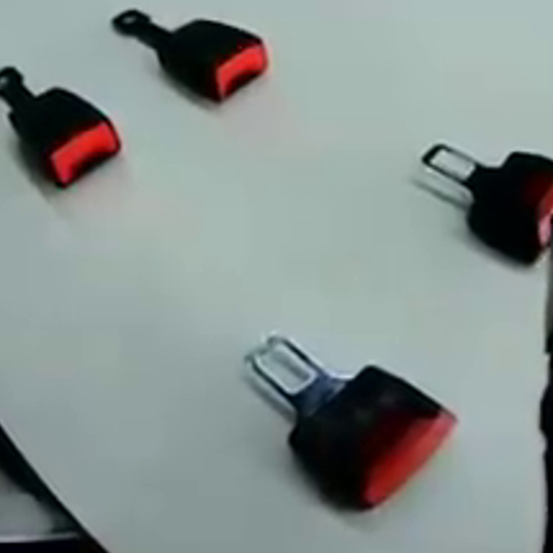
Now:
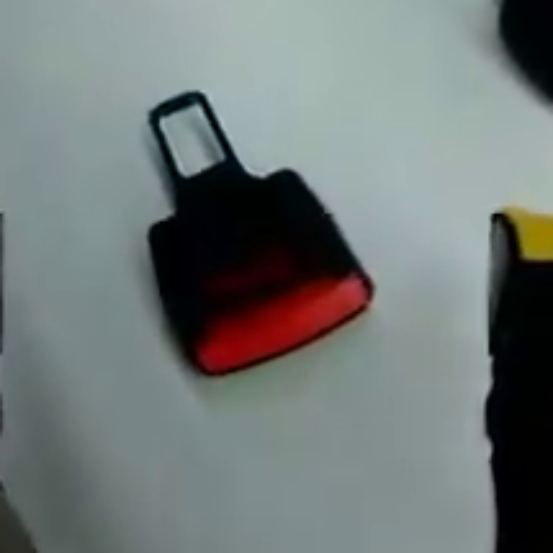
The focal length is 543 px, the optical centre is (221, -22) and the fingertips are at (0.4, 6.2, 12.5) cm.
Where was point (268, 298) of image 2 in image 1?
[392, 444]
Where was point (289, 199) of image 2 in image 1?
[379, 383]
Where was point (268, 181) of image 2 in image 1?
[357, 378]
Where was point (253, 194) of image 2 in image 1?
[350, 389]
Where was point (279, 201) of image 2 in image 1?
[372, 388]
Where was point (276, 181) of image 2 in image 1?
[363, 376]
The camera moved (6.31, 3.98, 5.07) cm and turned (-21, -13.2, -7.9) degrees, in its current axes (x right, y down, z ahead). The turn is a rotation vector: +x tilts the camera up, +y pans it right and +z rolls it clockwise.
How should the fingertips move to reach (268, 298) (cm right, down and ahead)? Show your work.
Match in image 1: (392, 444)
Lens distortion: too large to triangulate
Depth by eye ≈ 11.3 cm
Right of the camera ≈ 1.1 cm
Down from the camera ≈ 7.6 cm
Offset = (right, down, depth) − fingertips = (1.1, 7.6, 11.3) − (0.4, 6.2, 12.5) = (0.7, 1.4, -1.2) cm
Between the fingers? maybe
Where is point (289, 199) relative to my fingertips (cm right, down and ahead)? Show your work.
Match in image 1: (379, 383)
Lens distortion: too large to triangulate
Depth by eye ≈ 13.3 cm
Right of the camera ≈ 1.8 cm
Down from the camera ≈ 5.8 cm
Offset = (right, down, depth) − fingertips = (1.8, 5.8, 13.3) − (0.4, 6.2, 12.5) = (1.4, -0.4, 0.8) cm
Between the fingers? maybe
